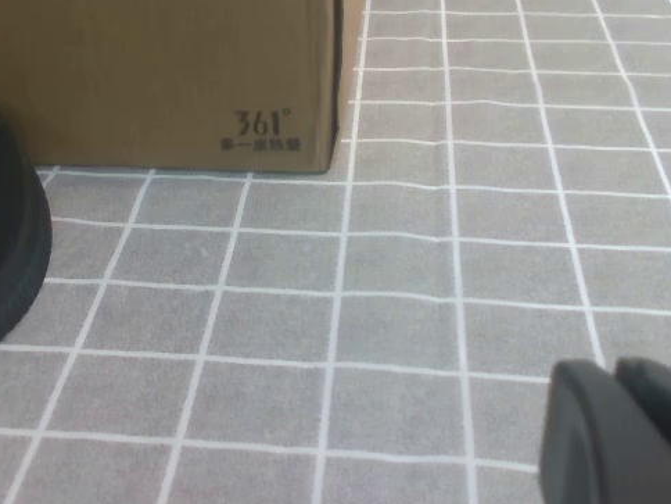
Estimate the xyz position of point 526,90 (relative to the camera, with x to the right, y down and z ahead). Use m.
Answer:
(0.104, -0.088, 0.469)

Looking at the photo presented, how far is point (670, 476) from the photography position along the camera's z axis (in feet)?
0.279

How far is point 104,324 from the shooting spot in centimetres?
32.0

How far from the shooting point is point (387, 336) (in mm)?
318

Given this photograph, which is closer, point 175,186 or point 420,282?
point 420,282

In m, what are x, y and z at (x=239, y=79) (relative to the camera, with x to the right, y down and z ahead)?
(-0.043, -0.077, 0.371)

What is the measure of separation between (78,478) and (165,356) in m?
0.058

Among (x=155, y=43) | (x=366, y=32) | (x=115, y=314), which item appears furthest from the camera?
(x=366, y=32)

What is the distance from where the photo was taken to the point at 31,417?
0.932 feet

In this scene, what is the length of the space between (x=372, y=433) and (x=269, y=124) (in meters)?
0.165

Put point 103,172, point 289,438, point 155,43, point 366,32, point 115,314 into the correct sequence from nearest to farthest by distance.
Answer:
point 289,438 < point 115,314 < point 155,43 < point 103,172 < point 366,32

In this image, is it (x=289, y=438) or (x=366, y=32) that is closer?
(x=289, y=438)

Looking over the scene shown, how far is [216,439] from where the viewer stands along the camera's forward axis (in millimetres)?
279

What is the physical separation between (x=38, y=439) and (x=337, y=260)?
0.140 metres

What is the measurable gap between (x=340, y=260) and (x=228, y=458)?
0.110m

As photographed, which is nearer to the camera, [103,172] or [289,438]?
[289,438]

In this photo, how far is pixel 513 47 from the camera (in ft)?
1.669

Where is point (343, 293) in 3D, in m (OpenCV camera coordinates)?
(0.003, 0.017, 0.336)

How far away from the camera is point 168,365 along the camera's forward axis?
0.999 ft

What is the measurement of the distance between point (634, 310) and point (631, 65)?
0.211 meters

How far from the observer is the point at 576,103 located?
18.02 inches

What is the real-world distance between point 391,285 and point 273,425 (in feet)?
0.282

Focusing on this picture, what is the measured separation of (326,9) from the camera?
1.142ft
